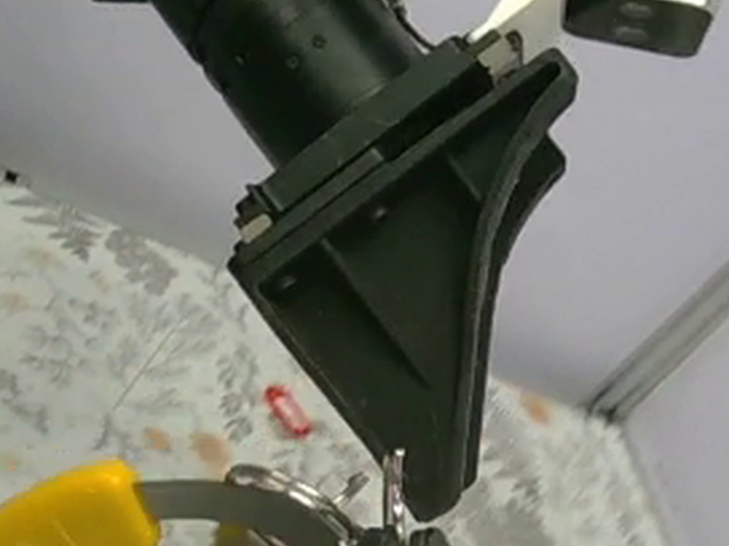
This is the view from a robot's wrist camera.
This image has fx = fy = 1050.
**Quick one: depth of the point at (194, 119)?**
33.8 inches

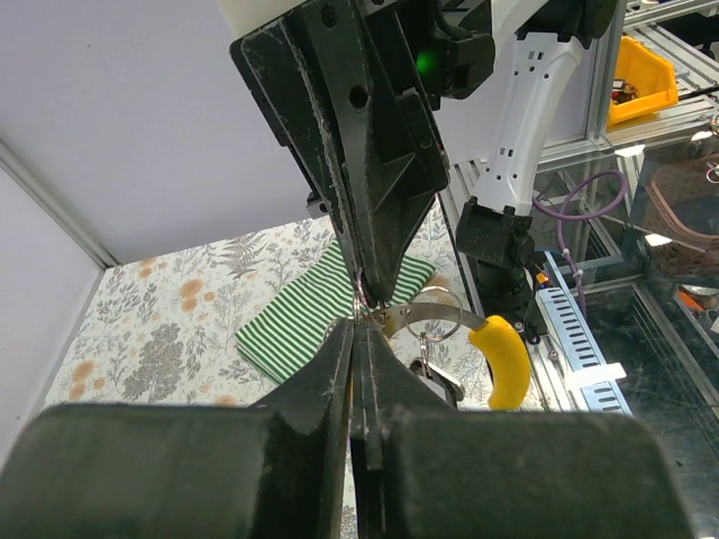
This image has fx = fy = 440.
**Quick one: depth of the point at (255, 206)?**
35.1 inches

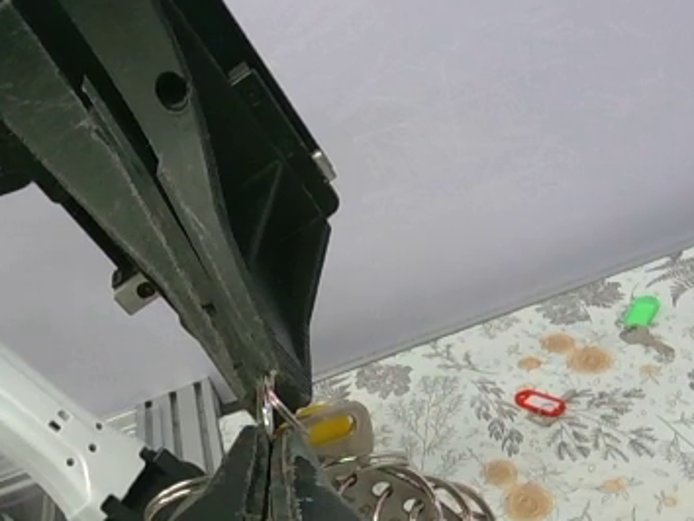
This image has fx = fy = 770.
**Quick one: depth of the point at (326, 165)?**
9.2 inches

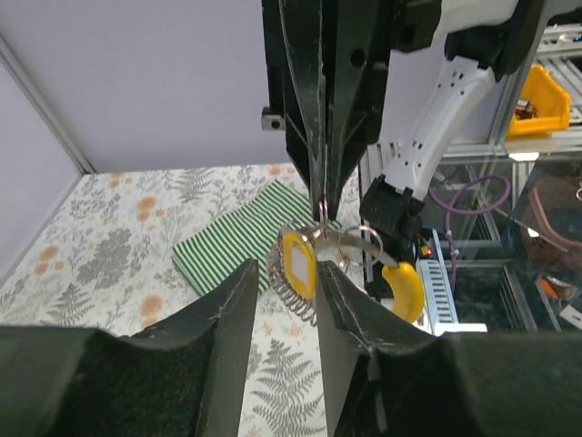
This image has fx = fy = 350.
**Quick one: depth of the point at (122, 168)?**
37.8 inches

